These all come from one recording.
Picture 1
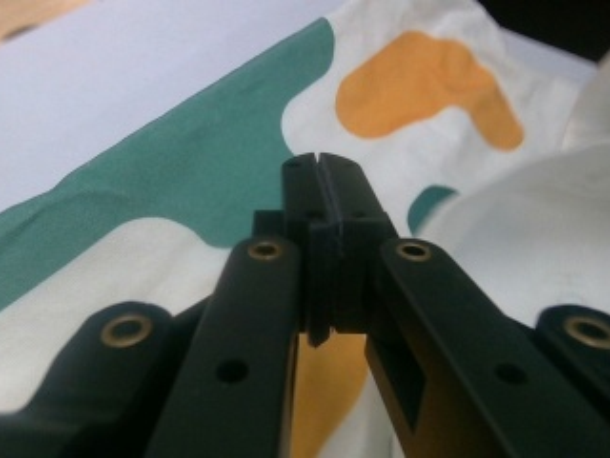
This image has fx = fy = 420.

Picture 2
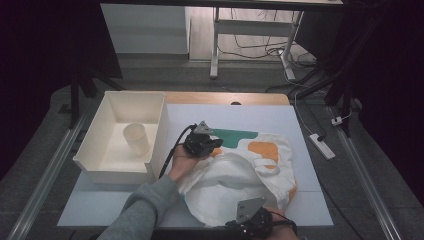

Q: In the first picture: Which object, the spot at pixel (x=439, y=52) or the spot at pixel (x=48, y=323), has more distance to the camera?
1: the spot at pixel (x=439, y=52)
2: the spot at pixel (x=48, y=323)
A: 1
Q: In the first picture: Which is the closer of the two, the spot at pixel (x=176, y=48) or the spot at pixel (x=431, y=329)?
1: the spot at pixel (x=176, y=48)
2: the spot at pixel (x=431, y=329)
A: 2
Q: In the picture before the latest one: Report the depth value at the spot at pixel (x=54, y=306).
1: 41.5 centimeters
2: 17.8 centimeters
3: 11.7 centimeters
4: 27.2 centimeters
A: 2
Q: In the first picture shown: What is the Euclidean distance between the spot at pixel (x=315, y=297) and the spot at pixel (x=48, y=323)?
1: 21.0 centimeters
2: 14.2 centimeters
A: 2
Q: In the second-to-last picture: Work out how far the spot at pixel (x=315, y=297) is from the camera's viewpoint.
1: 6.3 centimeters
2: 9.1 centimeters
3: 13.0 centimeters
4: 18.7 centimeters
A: 2
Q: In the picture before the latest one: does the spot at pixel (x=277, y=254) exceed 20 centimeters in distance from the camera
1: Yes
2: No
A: 2
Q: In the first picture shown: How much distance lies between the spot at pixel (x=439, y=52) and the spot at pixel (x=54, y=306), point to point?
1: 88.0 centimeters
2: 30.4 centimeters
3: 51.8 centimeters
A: 2
